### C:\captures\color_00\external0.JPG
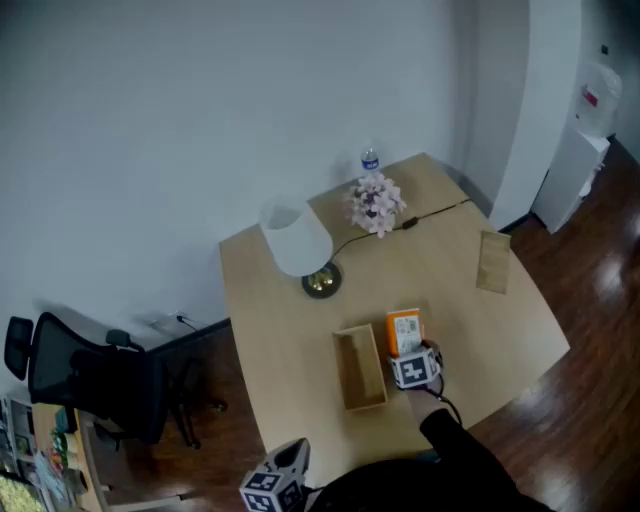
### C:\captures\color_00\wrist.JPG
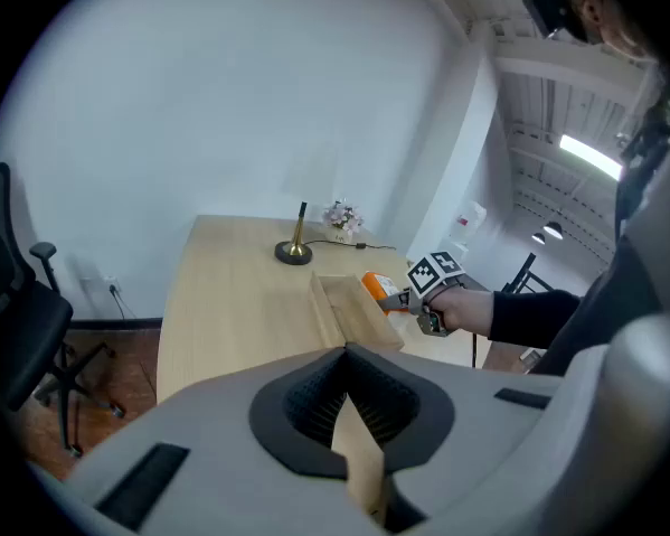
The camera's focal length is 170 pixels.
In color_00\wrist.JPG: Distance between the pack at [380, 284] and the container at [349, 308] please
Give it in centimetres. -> 10.4 cm
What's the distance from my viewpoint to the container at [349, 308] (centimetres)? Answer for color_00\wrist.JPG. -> 43.4 cm
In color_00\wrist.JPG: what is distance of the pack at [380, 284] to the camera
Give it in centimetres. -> 43.7 cm
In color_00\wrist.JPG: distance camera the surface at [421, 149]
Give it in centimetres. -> 99.7 cm
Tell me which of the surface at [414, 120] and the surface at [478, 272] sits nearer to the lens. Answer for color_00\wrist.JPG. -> The surface at [414, 120]
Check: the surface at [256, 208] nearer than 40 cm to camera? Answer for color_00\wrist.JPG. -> No
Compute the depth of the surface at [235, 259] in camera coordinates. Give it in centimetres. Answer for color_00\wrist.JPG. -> 47.9 cm
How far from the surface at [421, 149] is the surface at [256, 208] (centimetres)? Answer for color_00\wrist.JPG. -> 119.7 cm
